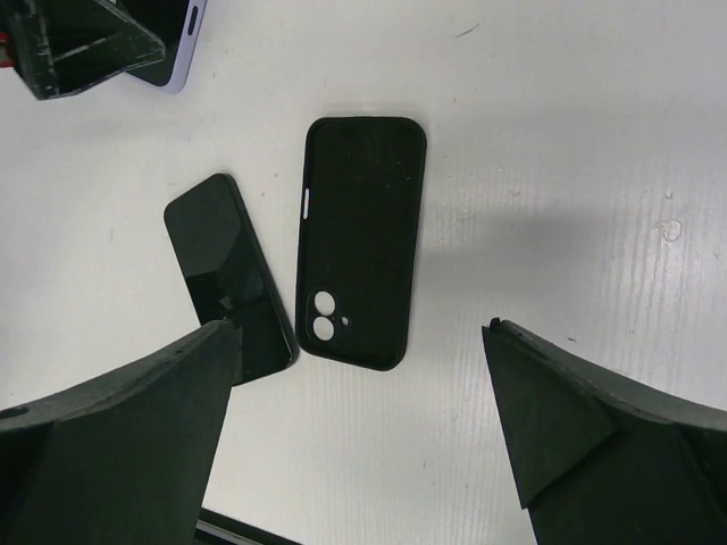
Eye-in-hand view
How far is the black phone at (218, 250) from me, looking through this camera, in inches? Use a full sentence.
The black phone at (218, 250) is at a depth of 12.5 inches.
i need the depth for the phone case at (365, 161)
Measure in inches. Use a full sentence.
From where the picture was taken, the phone case at (365, 161) is about 10.4 inches away.
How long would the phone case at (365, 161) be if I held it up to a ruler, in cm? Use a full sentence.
The maximum extent of the phone case at (365, 161) is roughly 15.2 centimetres.
